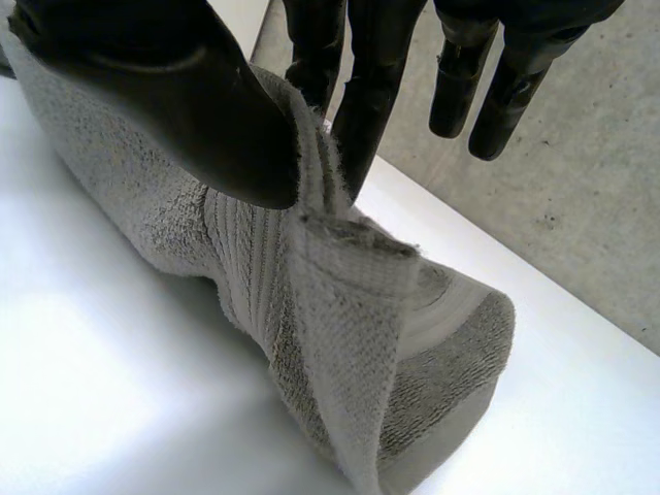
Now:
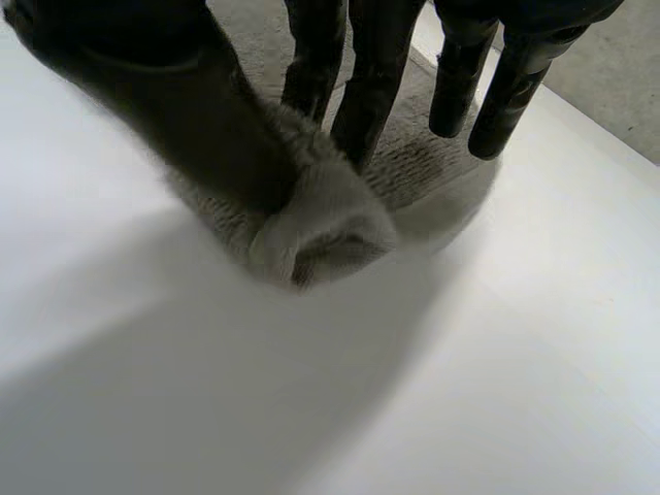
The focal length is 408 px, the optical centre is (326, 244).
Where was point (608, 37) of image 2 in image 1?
[607, 245]
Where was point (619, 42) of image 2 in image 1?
[617, 251]
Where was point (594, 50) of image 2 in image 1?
[595, 254]
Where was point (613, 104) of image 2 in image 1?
[621, 304]
